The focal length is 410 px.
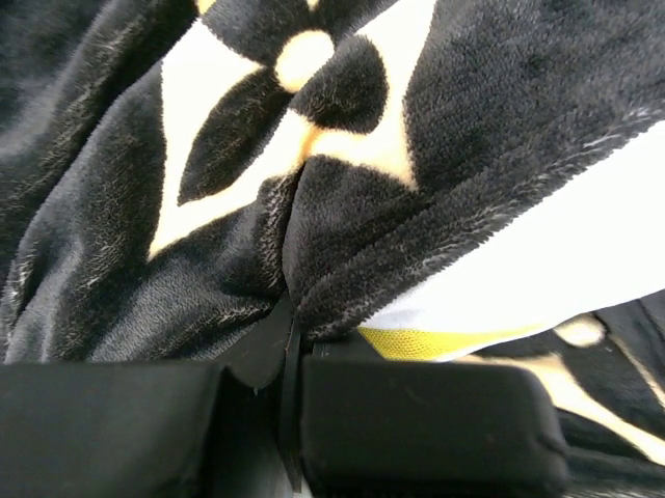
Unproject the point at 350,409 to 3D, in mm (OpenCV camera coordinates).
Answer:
(1, 12, 32)

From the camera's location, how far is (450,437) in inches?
1.20

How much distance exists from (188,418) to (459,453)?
0.93 inches

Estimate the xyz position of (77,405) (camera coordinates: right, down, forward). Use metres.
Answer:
(-0.020, 0.012, 0.032)

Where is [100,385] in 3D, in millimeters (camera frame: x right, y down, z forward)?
(-19, 11, 33)

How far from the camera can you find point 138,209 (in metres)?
0.169

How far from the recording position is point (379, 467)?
0.097 ft

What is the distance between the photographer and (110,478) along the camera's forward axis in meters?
0.029

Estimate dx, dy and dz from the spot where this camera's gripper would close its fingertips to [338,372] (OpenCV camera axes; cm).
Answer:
(0.7, -0.6, -11.5)

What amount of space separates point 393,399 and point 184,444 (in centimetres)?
1.9

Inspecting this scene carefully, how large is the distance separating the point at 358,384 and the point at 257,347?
0.195ft

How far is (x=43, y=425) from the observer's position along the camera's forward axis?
0.103 ft

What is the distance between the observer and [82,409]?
0.032 metres

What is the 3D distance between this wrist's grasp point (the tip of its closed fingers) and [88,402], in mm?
118

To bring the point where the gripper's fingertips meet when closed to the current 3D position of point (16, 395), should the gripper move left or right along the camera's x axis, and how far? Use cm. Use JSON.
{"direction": "left", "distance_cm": 1.9}

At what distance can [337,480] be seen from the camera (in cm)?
2.9

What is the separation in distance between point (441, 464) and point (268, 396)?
0.035m

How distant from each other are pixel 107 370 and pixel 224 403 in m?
0.013

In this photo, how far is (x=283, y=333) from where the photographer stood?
0.098 m

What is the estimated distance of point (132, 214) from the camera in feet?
0.556
